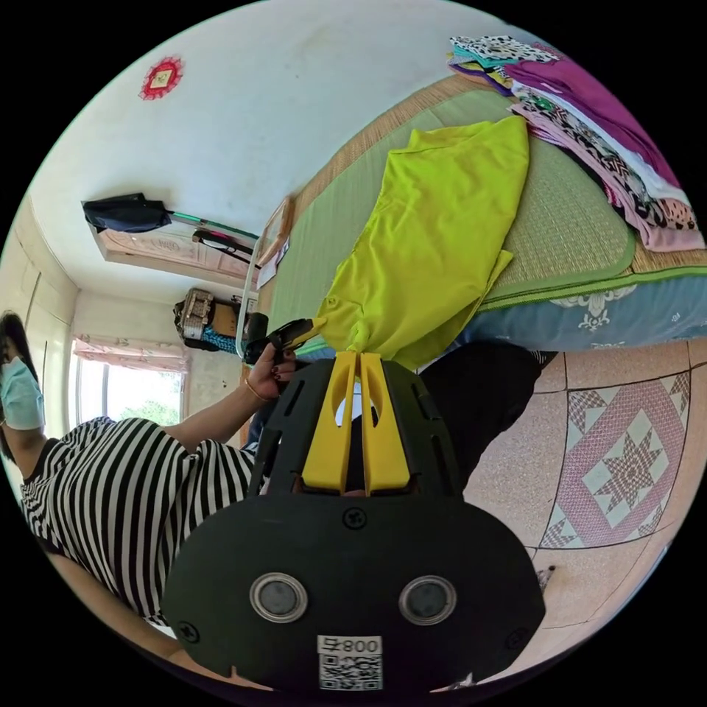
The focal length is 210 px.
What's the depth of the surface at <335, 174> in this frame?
From where the picture was taken, the surface at <335, 174> is about 25.6 inches away.

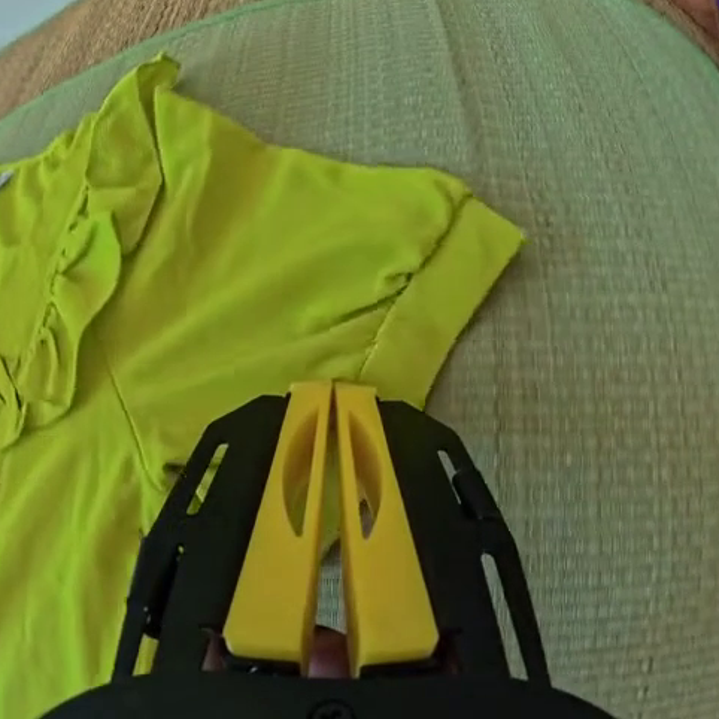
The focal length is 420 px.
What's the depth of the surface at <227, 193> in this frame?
From where the picture was taken, the surface at <227, 193> is about 8.7 inches away.

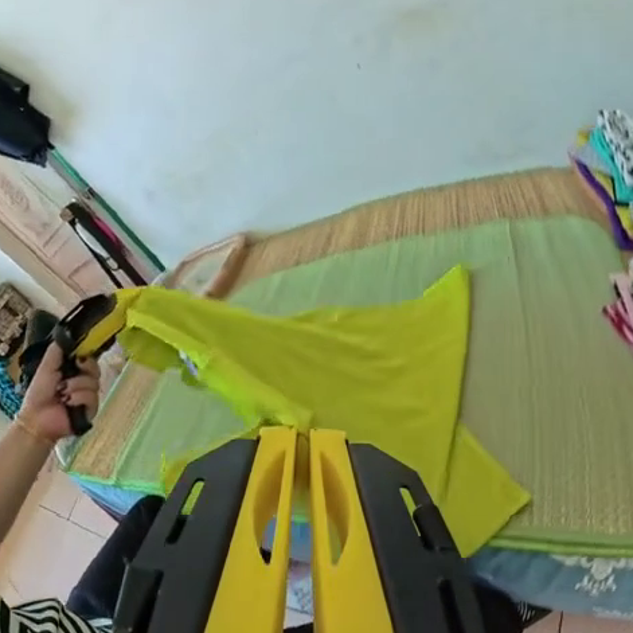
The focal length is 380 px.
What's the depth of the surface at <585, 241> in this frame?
From where the picture was taken, the surface at <585, 241> is about 26.2 inches away.

